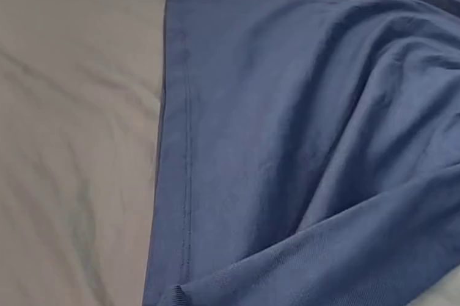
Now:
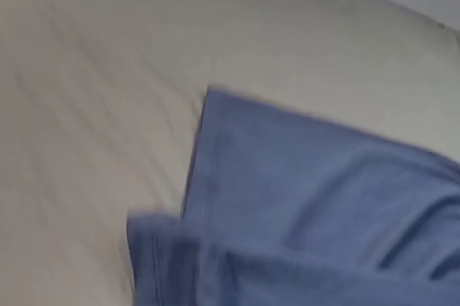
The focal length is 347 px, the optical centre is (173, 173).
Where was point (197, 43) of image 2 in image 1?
[138, 22]
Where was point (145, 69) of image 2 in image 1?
[74, 75]
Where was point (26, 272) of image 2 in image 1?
out of view
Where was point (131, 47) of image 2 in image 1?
[59, 52]
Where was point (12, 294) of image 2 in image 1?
out of view
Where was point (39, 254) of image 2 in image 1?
out of view
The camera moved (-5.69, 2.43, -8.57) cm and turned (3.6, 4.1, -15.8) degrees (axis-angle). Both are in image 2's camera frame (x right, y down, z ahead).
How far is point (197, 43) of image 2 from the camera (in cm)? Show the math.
Same point in image 1: (138, 22)
Lens distortion: too large to triangulate
Depth ≈ 47.6 cm
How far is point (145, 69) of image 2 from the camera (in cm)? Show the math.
Same point in image 1: (74, 75)
Lens distortion: too large to triangulate
Depth ≈ 40.3 cm
